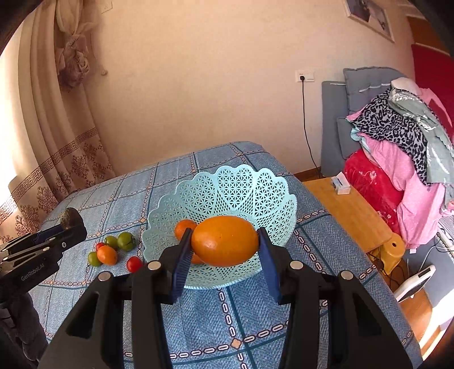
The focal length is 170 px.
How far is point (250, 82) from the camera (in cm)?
101.7
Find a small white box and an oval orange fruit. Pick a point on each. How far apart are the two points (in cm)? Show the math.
Small white box: at (339, 182), depth ≈ 89.4 cm
Oval orange fruit: at (223, 240), depth ≈ 10.1 cm
Difference across the image ≈ 69.7 cm
Depth difference = 89.4 − 10.1 = 79.3 cm
Distance = √(difference across the image² + depth difference²) = √(69.7² + 79.3²) = 105.6 cm
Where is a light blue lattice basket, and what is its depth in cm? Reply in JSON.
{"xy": [259, 196], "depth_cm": 27.9}
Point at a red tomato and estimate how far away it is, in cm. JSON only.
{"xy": [134, 263], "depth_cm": 22.1}
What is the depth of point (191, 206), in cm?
30.7
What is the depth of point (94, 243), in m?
0.286
